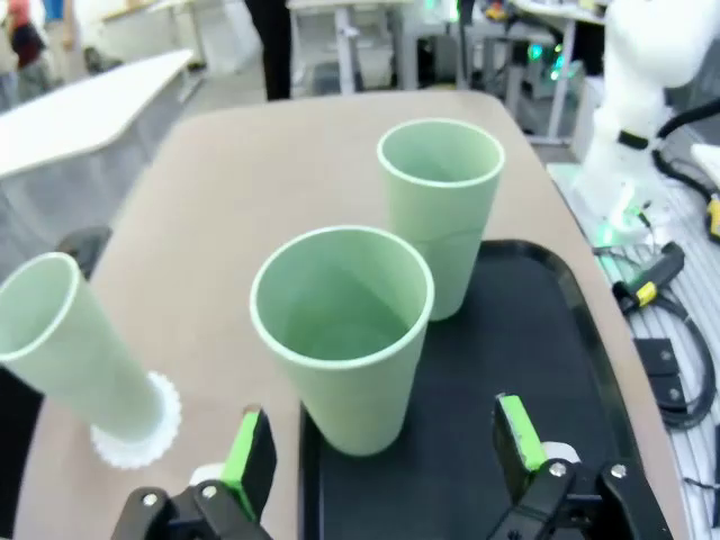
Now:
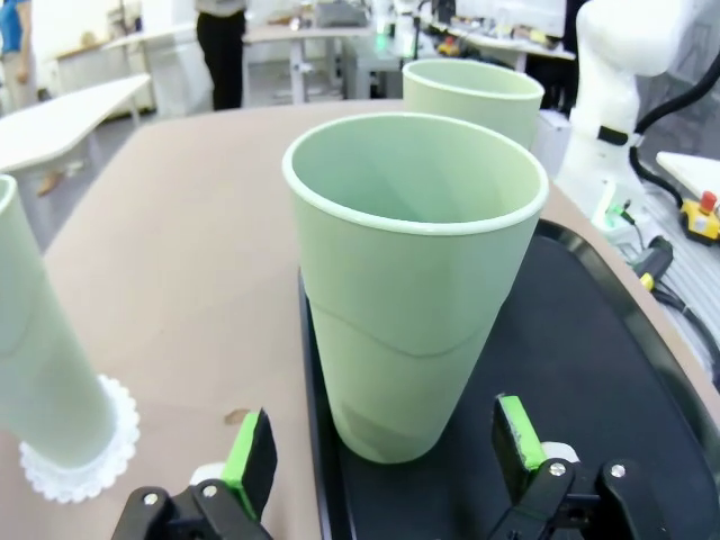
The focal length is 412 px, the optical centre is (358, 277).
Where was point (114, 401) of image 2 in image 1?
[162, 393]
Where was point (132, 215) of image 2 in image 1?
[175, 222]
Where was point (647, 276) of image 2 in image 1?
[650, 285]
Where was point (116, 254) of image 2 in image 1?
[162, 262]
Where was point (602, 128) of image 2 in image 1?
[622, 133]
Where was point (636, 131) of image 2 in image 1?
[658, 136]
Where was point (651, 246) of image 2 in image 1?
[663, 252]
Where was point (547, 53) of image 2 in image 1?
[596, 21]
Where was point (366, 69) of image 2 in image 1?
[412, 35]
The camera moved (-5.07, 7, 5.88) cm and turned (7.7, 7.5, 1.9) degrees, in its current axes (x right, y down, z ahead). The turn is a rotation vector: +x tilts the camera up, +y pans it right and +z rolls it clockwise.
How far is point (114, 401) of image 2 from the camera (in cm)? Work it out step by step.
In image 1: (162, 393)
Lens distortion: too large to triangulate
Depth ≈ 23.1 cm
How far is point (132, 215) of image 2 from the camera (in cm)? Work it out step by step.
In image 1: (175, 222)
Lens distortion: too large to triangulate
Depth ≈ 40.3 cm
